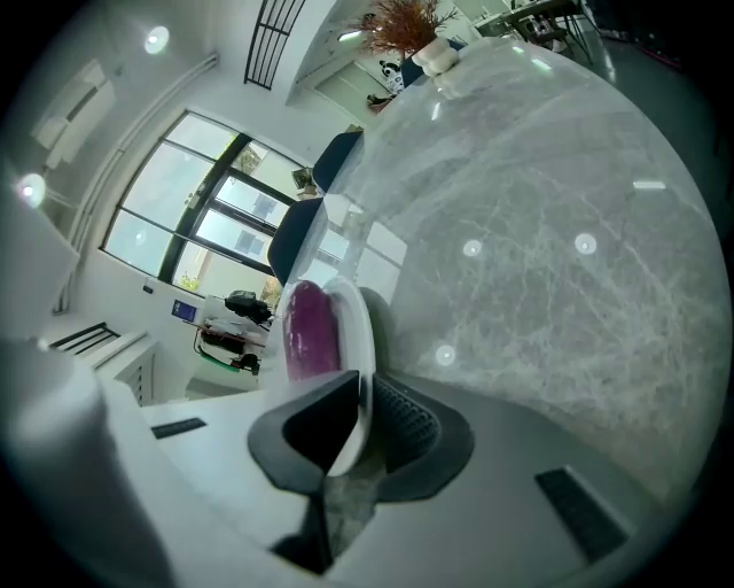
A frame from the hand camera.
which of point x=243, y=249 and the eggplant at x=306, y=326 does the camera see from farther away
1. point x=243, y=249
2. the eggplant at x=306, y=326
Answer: 1.
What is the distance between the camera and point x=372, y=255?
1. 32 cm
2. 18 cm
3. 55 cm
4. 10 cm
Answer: 2.
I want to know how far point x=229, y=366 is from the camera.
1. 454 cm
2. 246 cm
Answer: 2.
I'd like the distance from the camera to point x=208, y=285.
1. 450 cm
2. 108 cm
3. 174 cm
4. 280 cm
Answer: 4.
